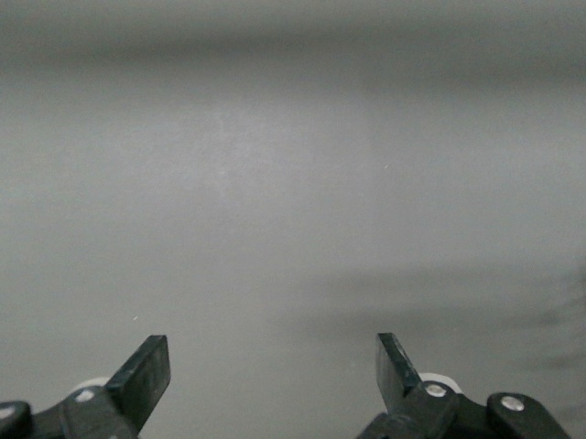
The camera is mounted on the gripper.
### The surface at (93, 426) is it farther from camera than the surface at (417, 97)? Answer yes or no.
no

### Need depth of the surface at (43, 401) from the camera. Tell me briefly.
Looks like 53.7 centimeters.

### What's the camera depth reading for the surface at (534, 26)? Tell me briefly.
I'd estimate 48.9 centimeters.

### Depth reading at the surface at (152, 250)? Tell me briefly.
I'd say 52.0 centimeters.

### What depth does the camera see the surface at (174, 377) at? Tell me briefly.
53.0 centimeters, roughly.

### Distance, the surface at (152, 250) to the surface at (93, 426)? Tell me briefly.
Best guess: 46.2 centimeters.

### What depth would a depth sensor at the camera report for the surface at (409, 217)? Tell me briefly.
Roughly 50.8 centimeters from the viewpoint.

